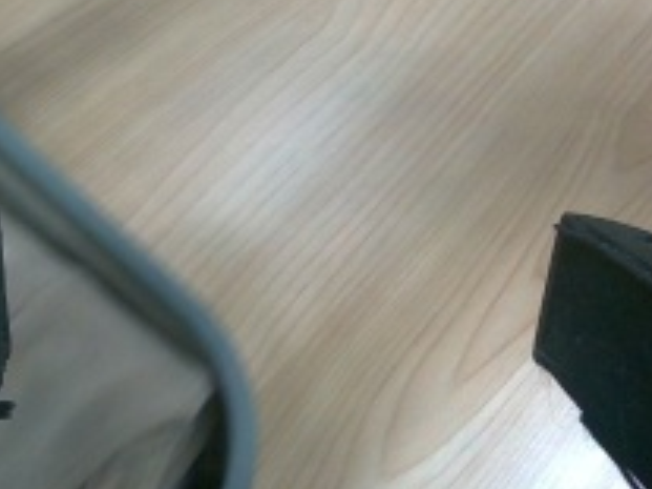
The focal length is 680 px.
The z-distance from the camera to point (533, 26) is 30.6 centimeters.
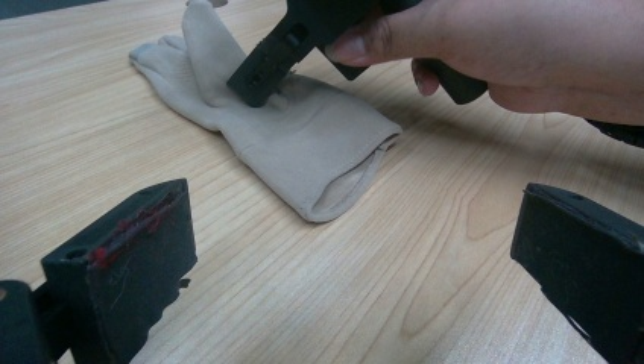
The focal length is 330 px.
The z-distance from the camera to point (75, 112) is 21.8 centimeters.
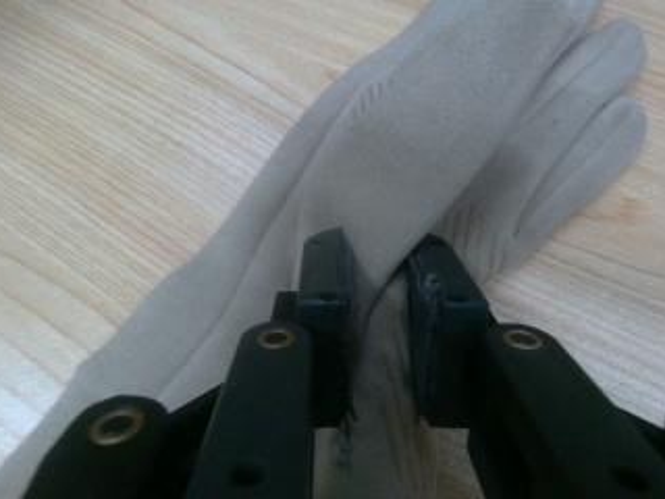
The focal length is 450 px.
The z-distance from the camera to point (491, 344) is 7.0 centimeters.
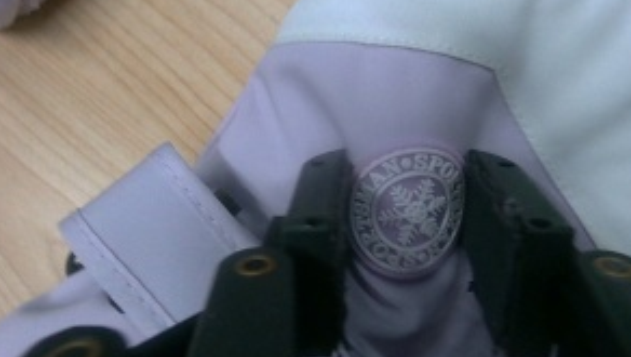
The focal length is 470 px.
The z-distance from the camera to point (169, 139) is 15.0 centimeters.
